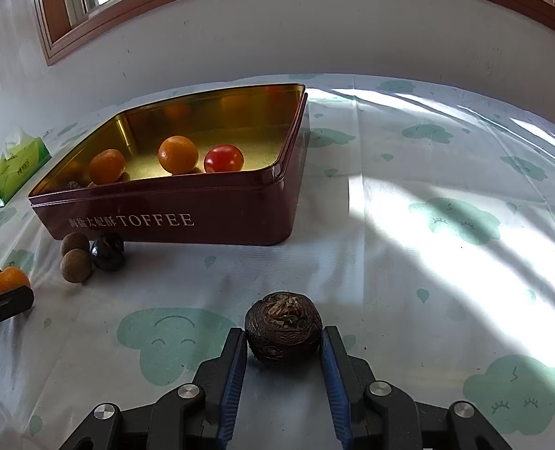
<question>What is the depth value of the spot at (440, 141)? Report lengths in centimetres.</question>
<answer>Around 25.6 centimetres.</answer>
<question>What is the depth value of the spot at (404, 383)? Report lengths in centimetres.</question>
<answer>Around 10.0 centimetres.</answer>
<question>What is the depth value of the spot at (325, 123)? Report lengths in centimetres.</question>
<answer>Around 29.7 centimetres.</answer>
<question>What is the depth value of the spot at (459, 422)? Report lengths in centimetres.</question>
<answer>Around 5.1 centimetres.</answer>
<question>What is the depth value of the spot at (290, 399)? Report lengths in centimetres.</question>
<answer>Around 10.2 centimetres.</answer>
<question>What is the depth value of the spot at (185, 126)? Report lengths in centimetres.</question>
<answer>Around 31.2 centimetres.</answer>
